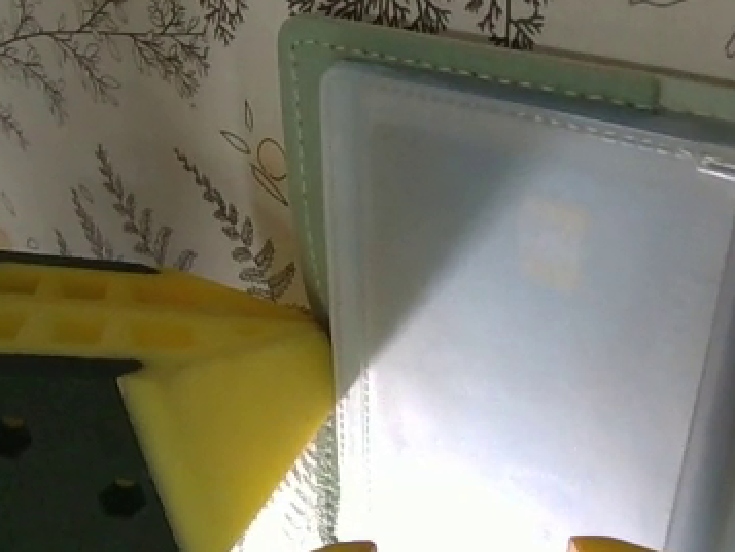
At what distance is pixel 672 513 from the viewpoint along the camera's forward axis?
102 mm

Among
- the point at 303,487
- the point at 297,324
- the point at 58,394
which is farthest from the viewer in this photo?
the point at 303,487

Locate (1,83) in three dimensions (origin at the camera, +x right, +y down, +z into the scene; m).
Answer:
(-0.086, -0.046, 0.200)

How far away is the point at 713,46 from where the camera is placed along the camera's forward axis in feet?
0.273

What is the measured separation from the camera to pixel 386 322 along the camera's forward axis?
127mm

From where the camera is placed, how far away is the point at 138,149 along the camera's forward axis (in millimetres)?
169

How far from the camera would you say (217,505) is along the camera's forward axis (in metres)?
0.122

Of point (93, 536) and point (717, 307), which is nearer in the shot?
point (717, 307)

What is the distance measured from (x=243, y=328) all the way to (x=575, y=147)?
0.064 metres

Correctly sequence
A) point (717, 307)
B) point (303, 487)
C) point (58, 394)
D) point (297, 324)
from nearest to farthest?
point (717, 307) → point (58, 394) → point (297, 324) → point (303, 487)

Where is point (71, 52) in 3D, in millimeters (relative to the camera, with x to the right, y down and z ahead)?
(-61, -46, 174)

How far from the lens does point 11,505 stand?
4.44 inches

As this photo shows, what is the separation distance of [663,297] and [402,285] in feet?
0.139

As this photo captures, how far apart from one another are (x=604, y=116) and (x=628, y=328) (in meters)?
0.026

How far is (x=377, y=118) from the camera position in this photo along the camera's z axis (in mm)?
115

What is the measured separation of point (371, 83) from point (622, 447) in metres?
0.061

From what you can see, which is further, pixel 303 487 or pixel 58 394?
pixel 303 487

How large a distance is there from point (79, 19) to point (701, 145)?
5.12 inches

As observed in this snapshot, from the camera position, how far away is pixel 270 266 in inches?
6.01

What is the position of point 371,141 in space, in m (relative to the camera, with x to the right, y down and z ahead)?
(0.001, -0.019, 0.117)

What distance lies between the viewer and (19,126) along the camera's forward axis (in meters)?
0.202

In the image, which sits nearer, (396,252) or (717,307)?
(717,307)

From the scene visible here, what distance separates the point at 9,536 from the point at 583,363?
0.080m
